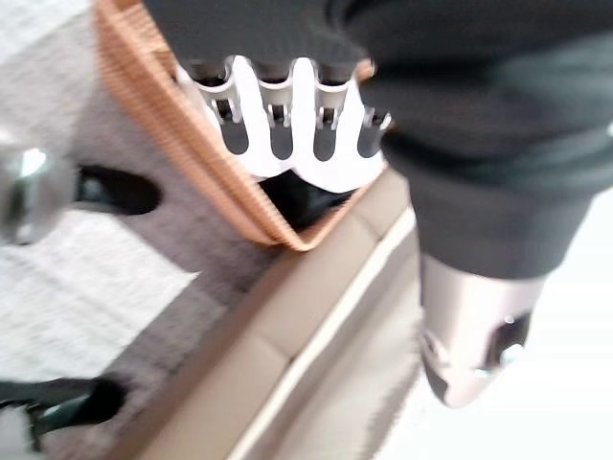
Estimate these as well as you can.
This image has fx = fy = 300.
> Please report the distance between the lens and point column 147, row 55. I need it in inches.
Approx. 14.0 in.
> Along the viewing direction, how far away is point column 417, row 440 (inches)?
Approx. 12.2 in.
> Say which is more distant from the camera: point column 557, row 289 or point column 453, row 136.
Point column 557, row 289.
> How much further away from here is point column 118, row 298 than point column 255, row 407 (inches)?
Approx. 5.7 in.
